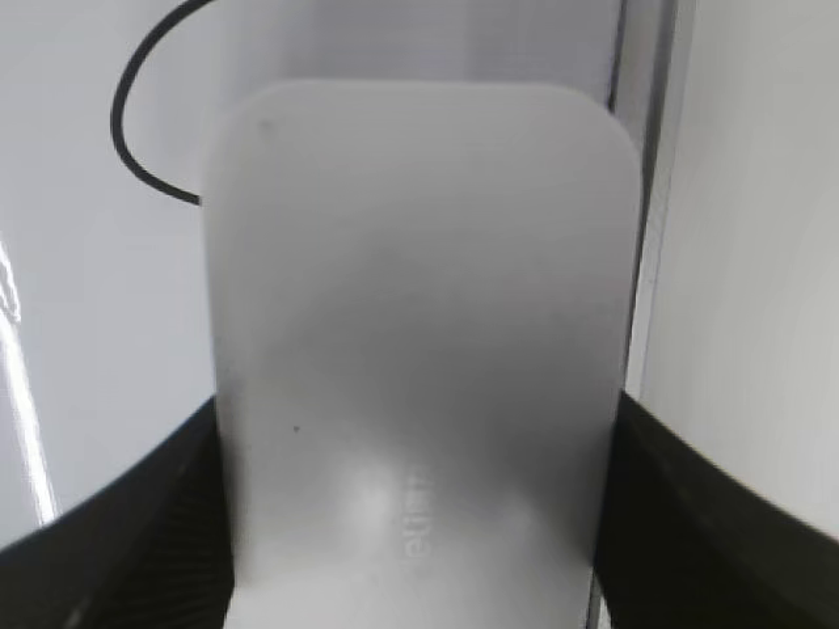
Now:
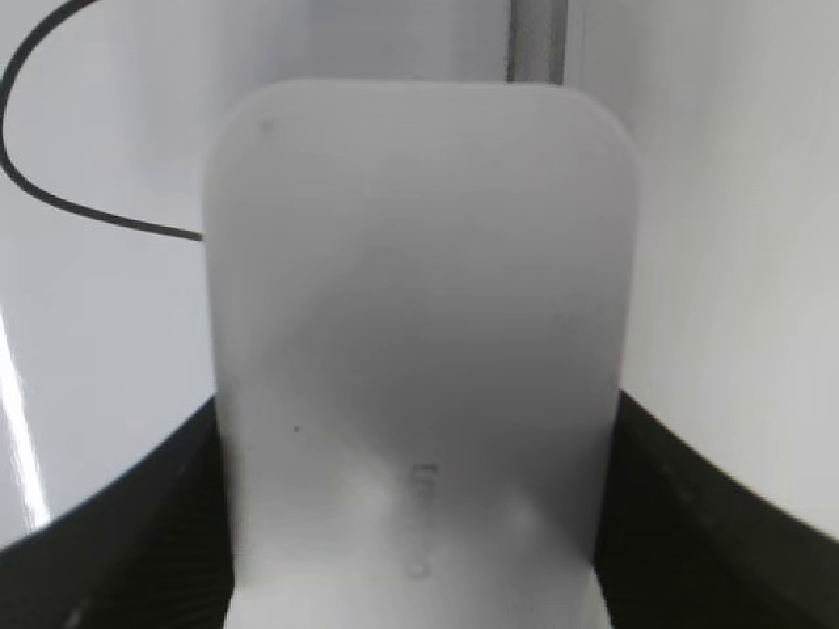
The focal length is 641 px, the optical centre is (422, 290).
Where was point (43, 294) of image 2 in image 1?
[149, 278]
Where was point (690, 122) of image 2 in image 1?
[787, 127]
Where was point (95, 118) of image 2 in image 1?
[213, 108]
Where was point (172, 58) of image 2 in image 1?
[293, 51]
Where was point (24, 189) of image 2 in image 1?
[138, 175]
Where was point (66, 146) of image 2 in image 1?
[183, 134]
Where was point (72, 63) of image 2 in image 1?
[196, 53]
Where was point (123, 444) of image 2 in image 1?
hidden
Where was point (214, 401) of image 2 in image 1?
on the gripper
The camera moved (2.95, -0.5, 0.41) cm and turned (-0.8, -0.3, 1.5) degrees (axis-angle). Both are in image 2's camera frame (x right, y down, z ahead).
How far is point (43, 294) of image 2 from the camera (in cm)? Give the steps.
Match in image 1: (149, 278)
Lens distortion: small
With the camera's turn undone = (149, 278) rotated by (0.8, 0.3, -1.5) degrees = (153, 276)
Parallax in x = 153 - 43 = 110 px
Pixels from centre = 153 - 422 = -269 px
Depth = (focal length × move right - pixels from centre × move ahead) / parallax = (641 × 2.95 - (-269) × 0.41) / 110 = (1890.95 - (-110.29)) / 110 = 2001.24 / 110 = 18.2 cm
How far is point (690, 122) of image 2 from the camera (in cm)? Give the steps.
Match in image 1: (787, 127)
Lens distortion: small
With the camera's turn undone = (787, 127) rotated by (0.8, 0.3, -1.5) degrees = (788, 107)
Parallax in x = 788 - 690 = 98 px
Pixels from centre = 788 - 422 = 366 px
Depth = (focal length × move right - pixels from centre × move ahead) / parallax = (641 × 2.95 - 366 × 0.41) / 98 = (1890.95 - 150.06) / 98 = 1740.89 / 98 = 17.8 cm
